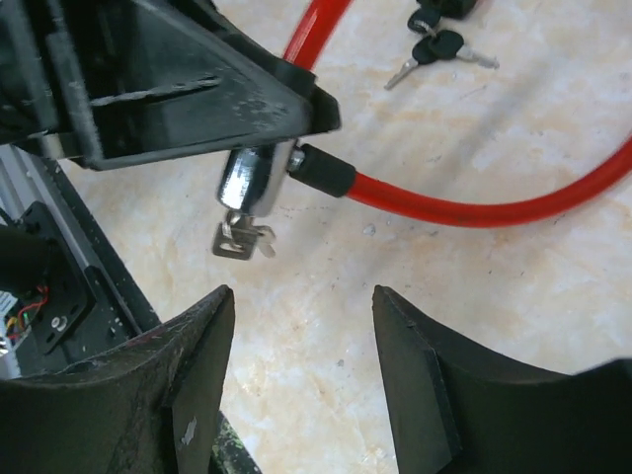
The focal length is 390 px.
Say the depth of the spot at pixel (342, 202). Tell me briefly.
Depth: 28.5 cm.
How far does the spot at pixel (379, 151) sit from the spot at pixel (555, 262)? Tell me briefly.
It's about 13.7 cm.
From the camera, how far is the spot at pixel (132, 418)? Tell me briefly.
Its depth is about 6.2 cm.
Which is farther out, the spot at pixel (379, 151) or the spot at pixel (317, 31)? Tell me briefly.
The spot at pixel (379, 151) is further.
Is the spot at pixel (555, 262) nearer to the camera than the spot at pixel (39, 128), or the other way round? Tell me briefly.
That's the spot at pixel (39, 128).
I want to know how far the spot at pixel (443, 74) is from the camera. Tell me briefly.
28.4 cm or so.
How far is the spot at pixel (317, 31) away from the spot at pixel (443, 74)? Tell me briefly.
Straight line: 18.0 cm.
